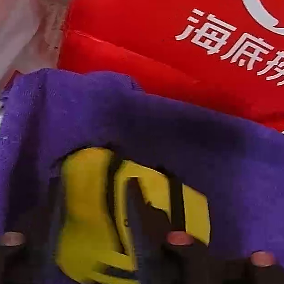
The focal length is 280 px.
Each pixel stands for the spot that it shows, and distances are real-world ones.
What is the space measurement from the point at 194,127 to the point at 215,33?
0.07 m

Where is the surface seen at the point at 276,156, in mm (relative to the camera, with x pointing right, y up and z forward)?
(127, -16, 241)

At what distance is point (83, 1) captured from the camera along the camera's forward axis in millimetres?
143

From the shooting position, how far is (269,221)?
0.23 m

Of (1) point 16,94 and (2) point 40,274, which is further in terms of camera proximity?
(1) point 16,94

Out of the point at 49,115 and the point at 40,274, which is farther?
the point at 49,115

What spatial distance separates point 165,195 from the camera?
16.0cm

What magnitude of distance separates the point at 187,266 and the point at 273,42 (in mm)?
145

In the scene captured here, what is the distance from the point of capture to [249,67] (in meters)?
0.18

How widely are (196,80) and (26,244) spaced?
0.513ft

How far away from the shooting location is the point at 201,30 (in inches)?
6.05

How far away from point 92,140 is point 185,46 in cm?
8.4

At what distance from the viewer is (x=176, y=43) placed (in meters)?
0.17

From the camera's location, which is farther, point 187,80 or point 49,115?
point 187,80

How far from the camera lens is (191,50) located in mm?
168

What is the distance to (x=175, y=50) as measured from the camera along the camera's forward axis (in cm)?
17.0

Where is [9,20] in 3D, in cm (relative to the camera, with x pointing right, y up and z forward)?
(-7.3, 6.7, 13.2)

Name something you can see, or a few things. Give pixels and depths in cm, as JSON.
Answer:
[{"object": "yellow pouch", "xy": [98, 218], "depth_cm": 13.5}, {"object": "purple towel", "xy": [258, 181], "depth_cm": 23.9}]
